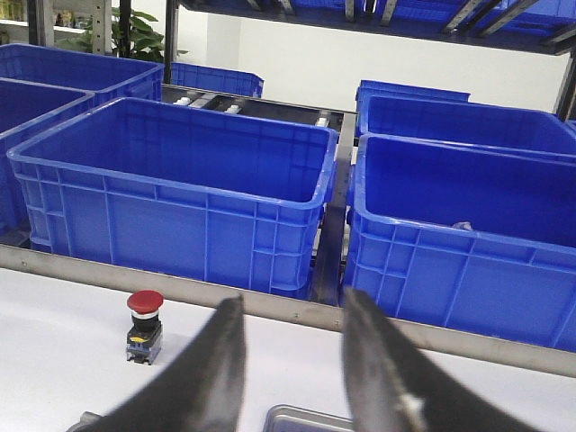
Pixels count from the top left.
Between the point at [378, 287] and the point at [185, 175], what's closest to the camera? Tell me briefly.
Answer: The point at [378, 287] is nearer the lens.
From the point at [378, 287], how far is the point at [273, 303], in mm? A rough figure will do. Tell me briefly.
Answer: The distance is about 145 mm.
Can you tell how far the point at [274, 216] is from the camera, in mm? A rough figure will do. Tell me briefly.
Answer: 554 mm from the camera.
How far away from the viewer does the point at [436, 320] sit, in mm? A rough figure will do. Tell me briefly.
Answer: 589 mm, roughly.
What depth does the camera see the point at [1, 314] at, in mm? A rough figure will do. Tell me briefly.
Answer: Looks like 559 mm.
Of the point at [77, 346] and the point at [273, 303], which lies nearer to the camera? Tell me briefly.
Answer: The closer one is the point at [77, 346].
